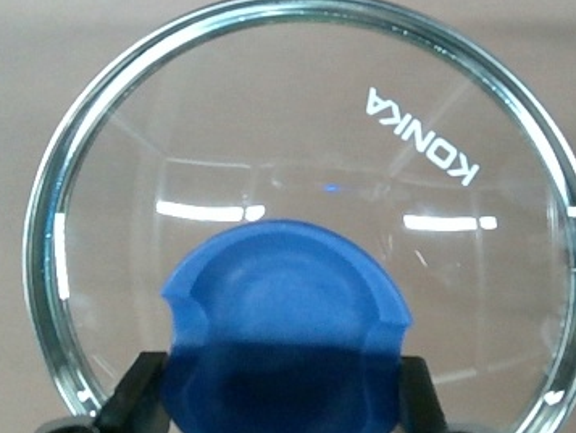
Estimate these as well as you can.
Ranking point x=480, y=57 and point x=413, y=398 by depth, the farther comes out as point x=480, y=57.
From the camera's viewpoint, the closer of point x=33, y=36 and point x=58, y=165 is point x=58, y=165.
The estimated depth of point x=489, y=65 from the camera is 167mm.
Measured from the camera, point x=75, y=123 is 184mm away.
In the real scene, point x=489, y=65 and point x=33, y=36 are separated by 343mm, point to point.
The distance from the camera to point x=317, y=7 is 169mm.
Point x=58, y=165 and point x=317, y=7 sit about 89mm from each other.
